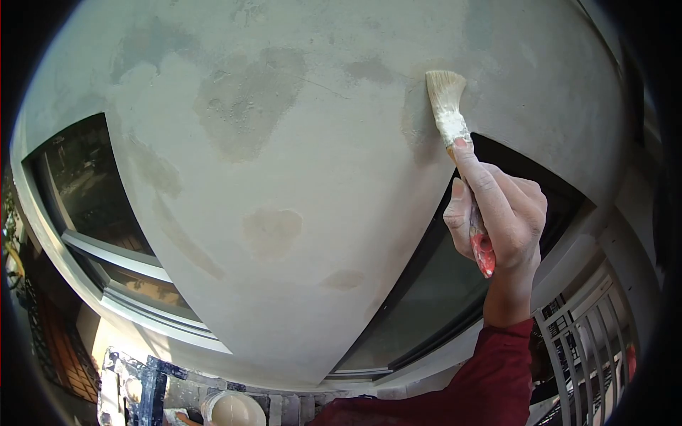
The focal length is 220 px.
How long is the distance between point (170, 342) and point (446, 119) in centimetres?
146.2

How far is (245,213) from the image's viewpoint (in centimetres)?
24.9

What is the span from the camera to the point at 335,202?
246 mm

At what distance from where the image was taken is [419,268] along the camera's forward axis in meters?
0.437

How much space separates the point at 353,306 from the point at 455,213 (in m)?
0.322

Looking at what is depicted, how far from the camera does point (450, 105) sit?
0.162 metres

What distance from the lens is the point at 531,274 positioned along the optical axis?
160mm

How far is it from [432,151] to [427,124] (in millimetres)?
31

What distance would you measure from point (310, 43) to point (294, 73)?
3.2 cm

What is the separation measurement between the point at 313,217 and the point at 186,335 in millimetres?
970

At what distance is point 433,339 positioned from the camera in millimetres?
984

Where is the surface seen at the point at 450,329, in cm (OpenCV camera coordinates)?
(56.7, 55.9, 88.8)

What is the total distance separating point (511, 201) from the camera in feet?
0.389

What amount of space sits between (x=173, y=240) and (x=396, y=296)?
51.3 cm

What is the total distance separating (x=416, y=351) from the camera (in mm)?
1105

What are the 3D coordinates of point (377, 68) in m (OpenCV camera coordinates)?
(0.035, -0.130, 0.154)

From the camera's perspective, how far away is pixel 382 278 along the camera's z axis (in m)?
0.351

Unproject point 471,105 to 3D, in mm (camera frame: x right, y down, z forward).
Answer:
(137, -115, 170)
